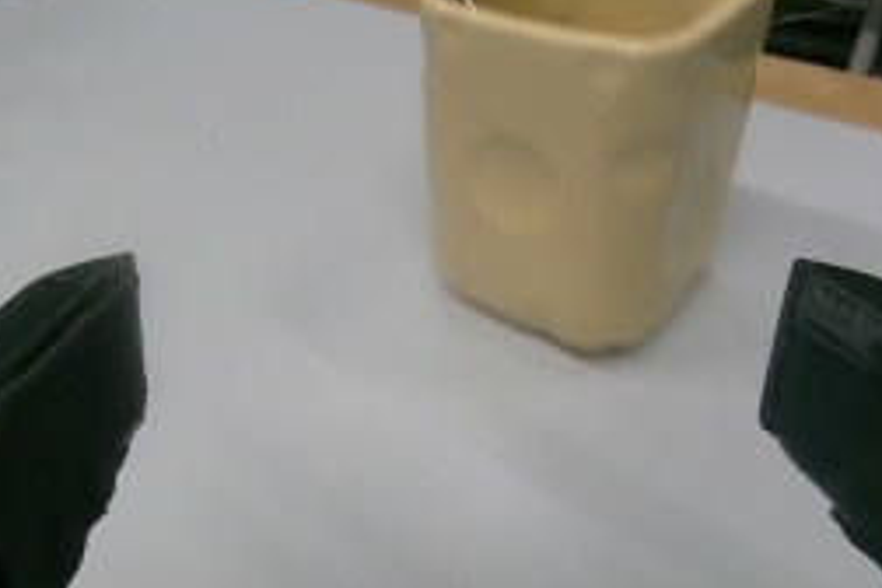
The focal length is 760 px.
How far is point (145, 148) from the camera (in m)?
0.388
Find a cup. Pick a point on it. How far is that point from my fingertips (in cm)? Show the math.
Where the fingertips would meet: at (436, 305), depth ≈ 11.2 cm
Cup: at (589, 131), depth ≈ 19.6 cm
Ahead = object depth - fingertip depth = 19.6 - 11.2 = 8.4 cm
Right of the fingertips ≈ 4.6 cm
Down from the fingertips ≈ -4.0 cm
Distance = √(ahead² + right² + down²) = √(8.4² + 4.6² + (-4.0)²) = 10.4 cm
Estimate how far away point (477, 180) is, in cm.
23.1
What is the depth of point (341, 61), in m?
0.451
